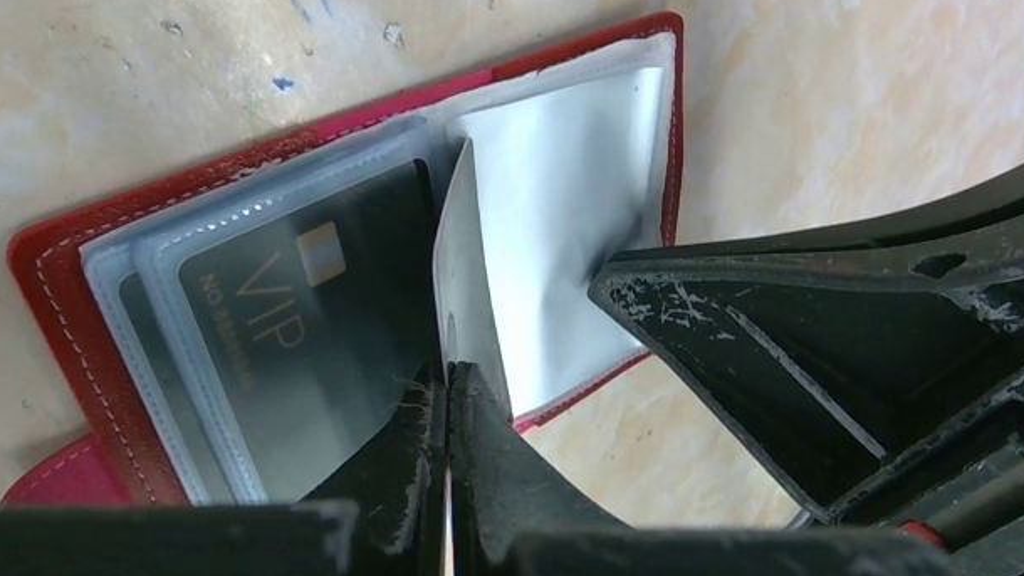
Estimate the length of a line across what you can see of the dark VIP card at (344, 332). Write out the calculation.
Actual size ≈ 4.8 cm
Edges: (222, 386), (430, 296)
Apparent size = √((430 − 222)² + (386 − 296)²) = 227 px
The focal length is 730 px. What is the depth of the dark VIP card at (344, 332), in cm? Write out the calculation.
Distance from the camera = focal length × actual size ÷ apparent size = 730 × 4.8 ÷ 227 = 15.4 cm
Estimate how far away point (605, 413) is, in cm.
23.4
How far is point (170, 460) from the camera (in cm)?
14.1
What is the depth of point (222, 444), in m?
0.14
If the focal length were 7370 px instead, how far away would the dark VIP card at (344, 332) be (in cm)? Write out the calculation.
Distance from the camera = focal length × actual size ÷ apparent size = 7370 × 4.8 ÷ 227 = 155.8 cm
